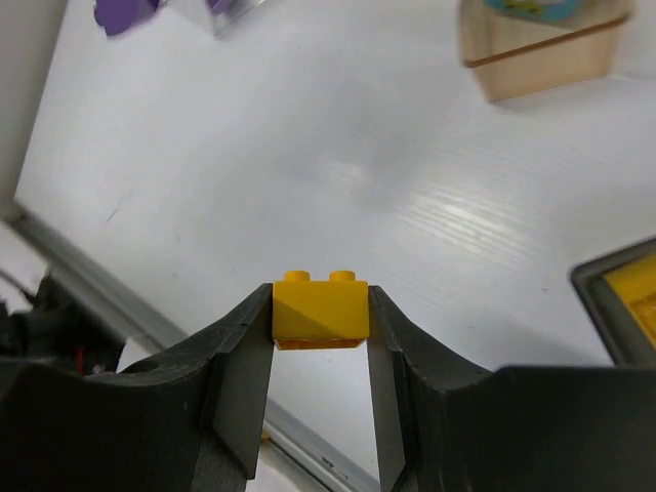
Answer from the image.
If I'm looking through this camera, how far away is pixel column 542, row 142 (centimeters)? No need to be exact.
26 centimeters.
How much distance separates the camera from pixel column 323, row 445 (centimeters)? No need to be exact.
32 centimeters.
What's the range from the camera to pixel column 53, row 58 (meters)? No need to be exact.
0.60 meters.
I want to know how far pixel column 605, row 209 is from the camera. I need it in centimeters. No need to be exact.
24 centimeters.
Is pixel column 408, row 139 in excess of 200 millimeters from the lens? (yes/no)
Yes.
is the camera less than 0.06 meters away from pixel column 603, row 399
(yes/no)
Yes.
